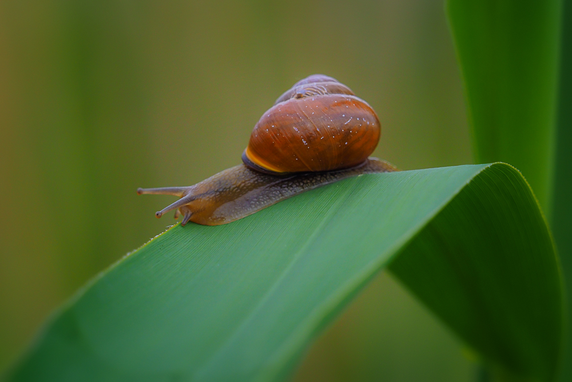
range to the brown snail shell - 6 cm.
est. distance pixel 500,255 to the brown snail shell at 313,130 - 3 cm.
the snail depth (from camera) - 6 cm.
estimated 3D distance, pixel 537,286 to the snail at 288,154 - 3 cm.
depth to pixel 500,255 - 4 cm.
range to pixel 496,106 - 5 cm.
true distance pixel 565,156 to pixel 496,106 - 2 cm.
